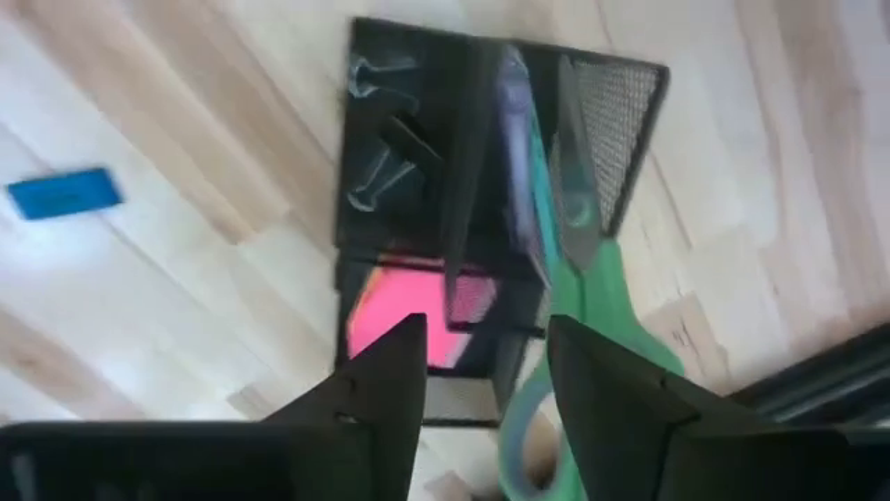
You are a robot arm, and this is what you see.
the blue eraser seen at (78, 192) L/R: Left
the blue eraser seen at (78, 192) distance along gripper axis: 5 inches
